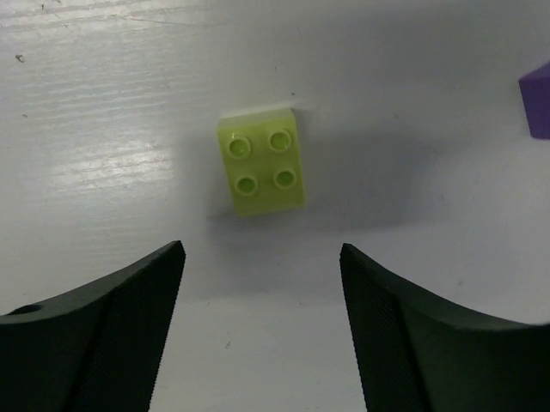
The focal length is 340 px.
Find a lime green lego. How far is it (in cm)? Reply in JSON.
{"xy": [261, 160], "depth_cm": 13.5}
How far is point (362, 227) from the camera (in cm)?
17.4
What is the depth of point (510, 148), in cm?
15.9
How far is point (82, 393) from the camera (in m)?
0.074
